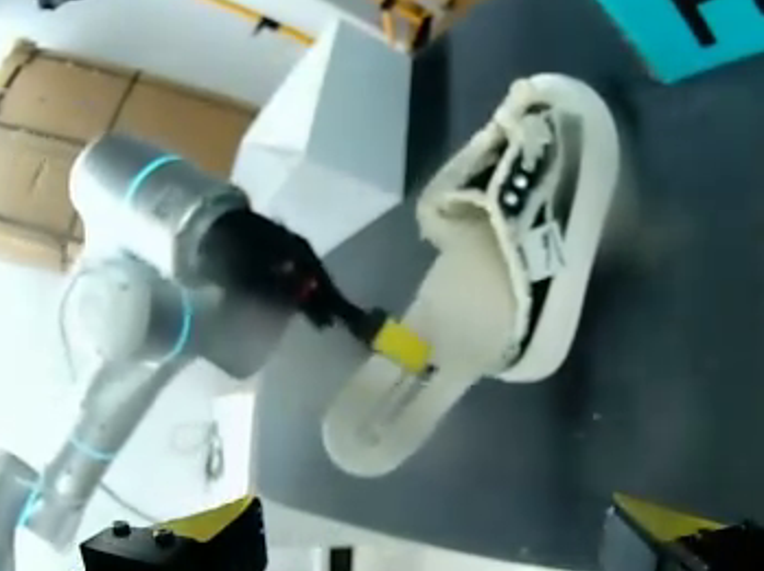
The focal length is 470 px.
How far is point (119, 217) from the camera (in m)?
0.312
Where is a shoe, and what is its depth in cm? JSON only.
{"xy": [535, 208], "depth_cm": 30.6}
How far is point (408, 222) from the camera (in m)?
0.537
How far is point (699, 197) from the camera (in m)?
0.272
